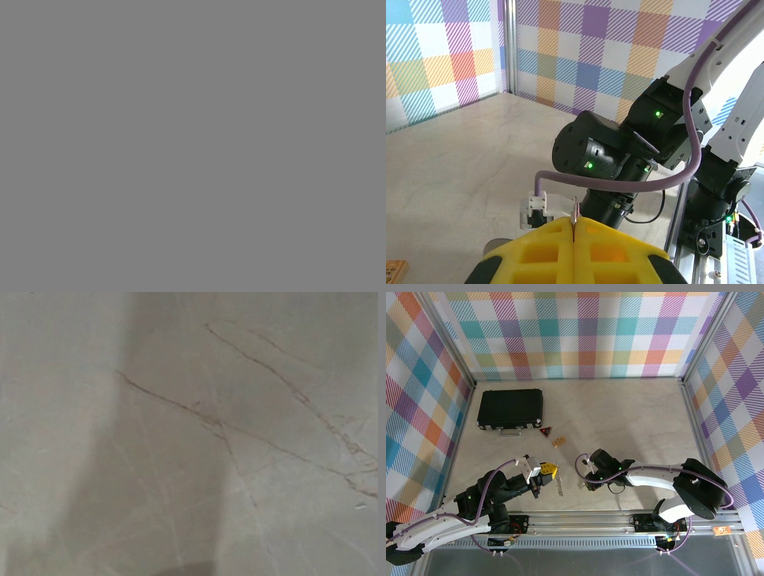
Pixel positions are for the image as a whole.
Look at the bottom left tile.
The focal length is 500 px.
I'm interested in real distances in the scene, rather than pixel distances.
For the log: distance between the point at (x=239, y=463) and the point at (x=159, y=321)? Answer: about 3.5 cm
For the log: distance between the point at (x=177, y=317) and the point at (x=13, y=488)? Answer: about 5.5 cm
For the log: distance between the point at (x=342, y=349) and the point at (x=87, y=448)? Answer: about 5.7 cm
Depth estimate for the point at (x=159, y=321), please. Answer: about 11.1 cm
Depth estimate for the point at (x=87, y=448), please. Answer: about 11.2 cm
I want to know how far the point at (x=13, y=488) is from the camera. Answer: about 11.6 cm
